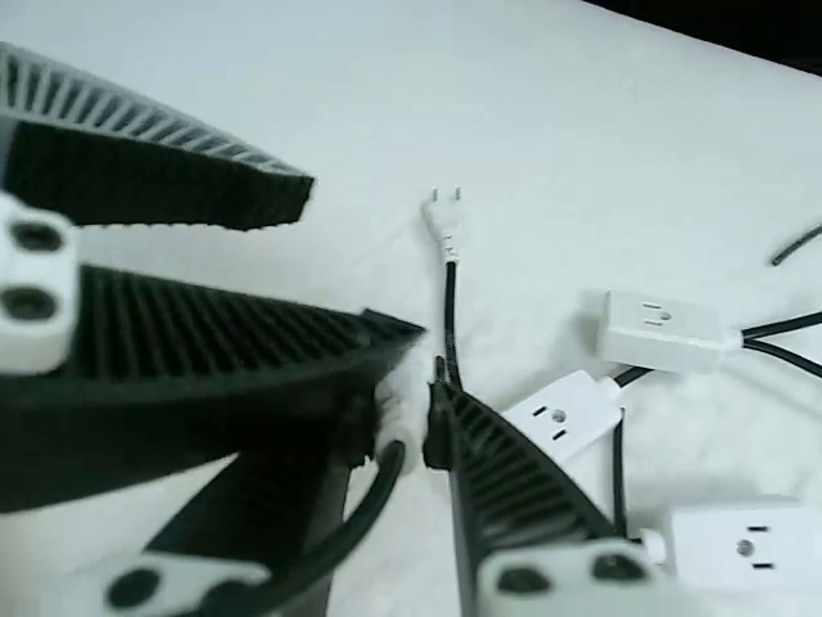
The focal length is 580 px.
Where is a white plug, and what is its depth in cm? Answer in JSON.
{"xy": [754, 545], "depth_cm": 21.9}
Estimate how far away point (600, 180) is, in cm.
33.4
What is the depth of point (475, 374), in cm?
27.2
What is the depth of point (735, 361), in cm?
26.4
